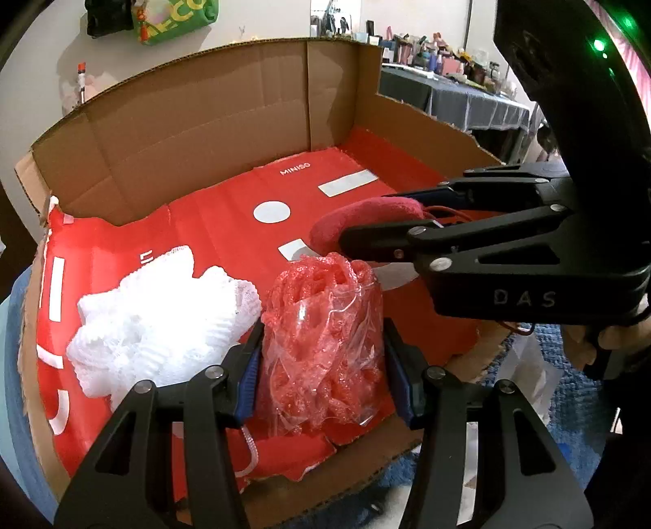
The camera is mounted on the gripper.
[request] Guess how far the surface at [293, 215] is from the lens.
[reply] 8.2 in
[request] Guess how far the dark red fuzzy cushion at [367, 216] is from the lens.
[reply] 5.0 in
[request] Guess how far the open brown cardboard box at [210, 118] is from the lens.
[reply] 7.4 in
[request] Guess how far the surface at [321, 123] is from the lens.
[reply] 10.1 in
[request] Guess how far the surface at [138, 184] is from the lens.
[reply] 7.2 in
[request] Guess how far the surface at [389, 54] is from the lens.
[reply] 37.3 in
